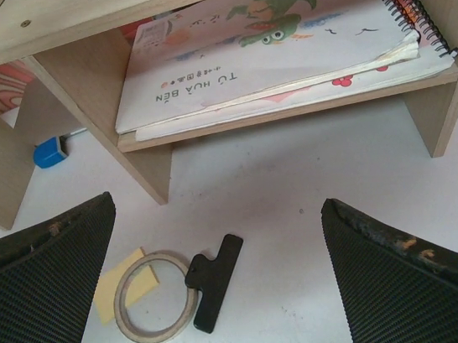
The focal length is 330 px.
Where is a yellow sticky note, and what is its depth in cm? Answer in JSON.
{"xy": [144, 281], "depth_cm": 37.4}
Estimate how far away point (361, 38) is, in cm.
29.0
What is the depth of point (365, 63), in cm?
27.6
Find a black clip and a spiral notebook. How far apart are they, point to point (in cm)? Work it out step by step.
Black clip: at (208, 275), depth: about 34.7 cm
Spiral notebook: at (301, 29), depth: about 32.2 cm
Offset in the image plane: about 26.4 cm
Depth offset = 34.7 - 32.2 = 2.5 cm
Distance = sqrt(offset in the image plane^2 + depth offset^2) = sqrt(26.4^2 + 2.5^2) = 26.5 cm
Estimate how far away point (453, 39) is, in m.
0.264
